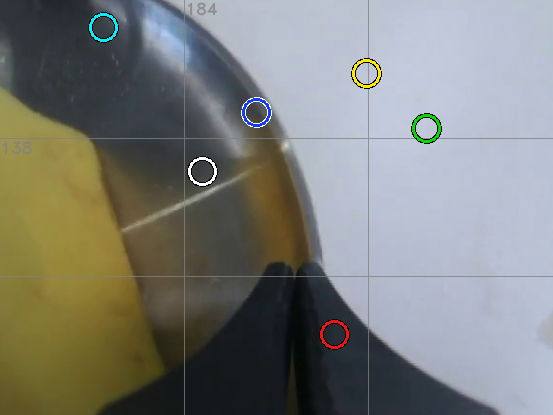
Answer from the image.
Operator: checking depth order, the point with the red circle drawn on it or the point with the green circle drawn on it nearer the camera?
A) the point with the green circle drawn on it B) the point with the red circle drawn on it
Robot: B)
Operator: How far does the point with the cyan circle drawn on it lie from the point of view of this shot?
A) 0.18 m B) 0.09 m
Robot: A)
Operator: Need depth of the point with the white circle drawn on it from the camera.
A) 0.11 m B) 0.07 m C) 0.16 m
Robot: C)
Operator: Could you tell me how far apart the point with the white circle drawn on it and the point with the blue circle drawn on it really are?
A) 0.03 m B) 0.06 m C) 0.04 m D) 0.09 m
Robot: A)
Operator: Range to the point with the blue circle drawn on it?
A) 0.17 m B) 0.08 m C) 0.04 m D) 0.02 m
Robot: A)
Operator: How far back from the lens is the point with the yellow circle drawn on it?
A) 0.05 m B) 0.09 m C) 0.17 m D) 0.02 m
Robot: C)
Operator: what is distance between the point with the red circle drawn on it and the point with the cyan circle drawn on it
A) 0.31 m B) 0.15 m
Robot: B)
